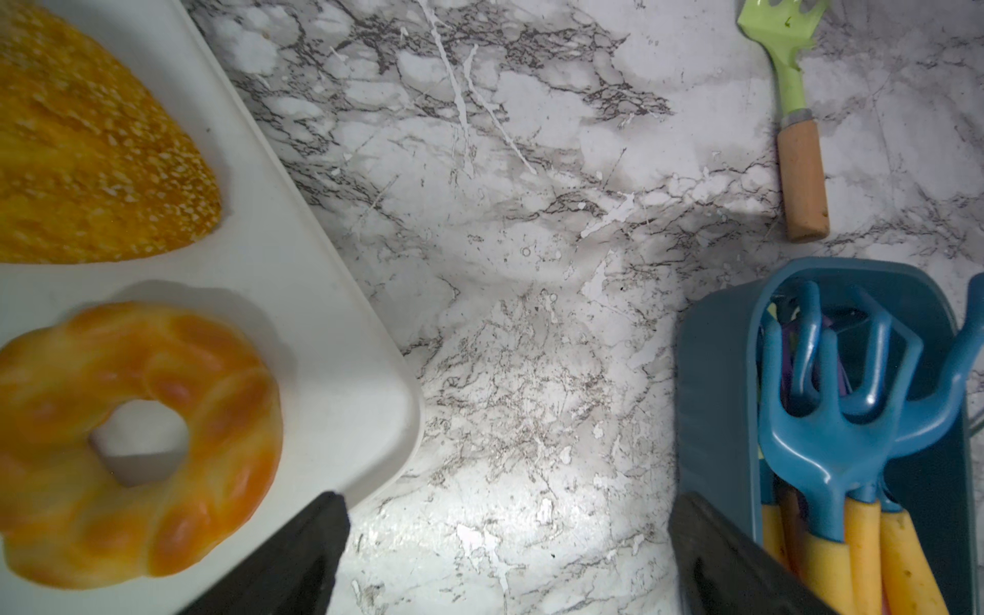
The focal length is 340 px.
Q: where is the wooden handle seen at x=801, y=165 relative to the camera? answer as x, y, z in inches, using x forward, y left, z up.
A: (9.3, -8.1, 3.8)
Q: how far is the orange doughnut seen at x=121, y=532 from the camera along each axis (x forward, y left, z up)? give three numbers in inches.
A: (5.1, 5.6, -3.0)
